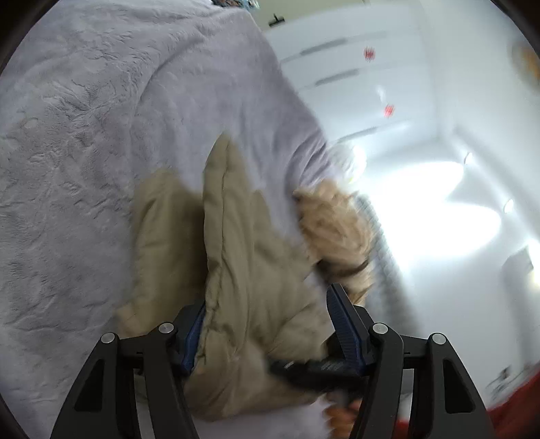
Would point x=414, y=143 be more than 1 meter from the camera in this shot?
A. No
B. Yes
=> B
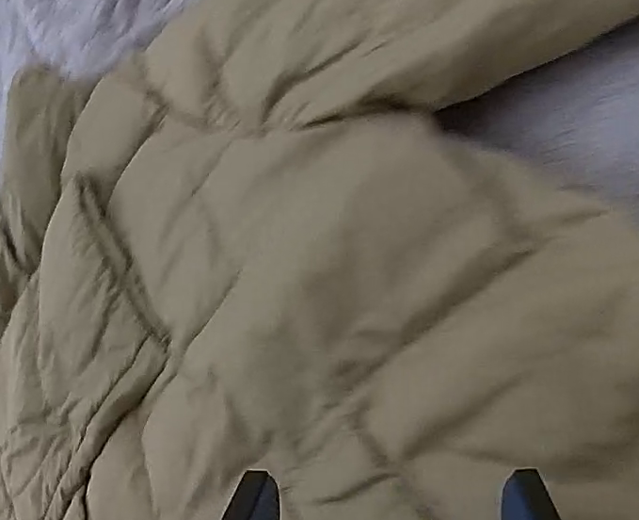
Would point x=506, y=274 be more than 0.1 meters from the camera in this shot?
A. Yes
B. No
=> A
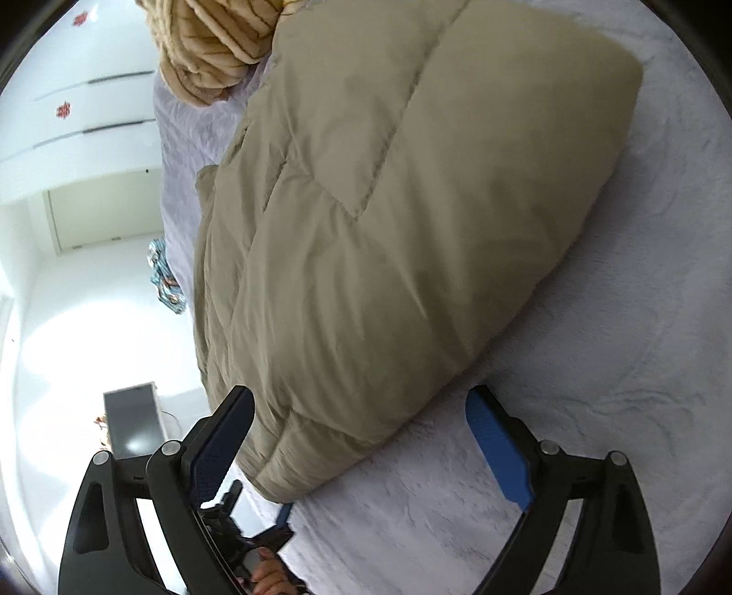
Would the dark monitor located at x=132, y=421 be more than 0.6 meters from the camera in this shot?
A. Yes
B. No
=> A
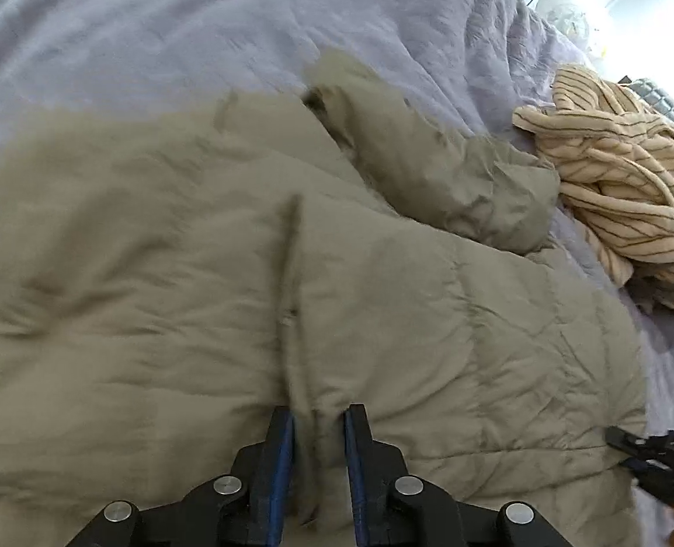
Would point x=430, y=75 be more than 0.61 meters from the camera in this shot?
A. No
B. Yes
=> A
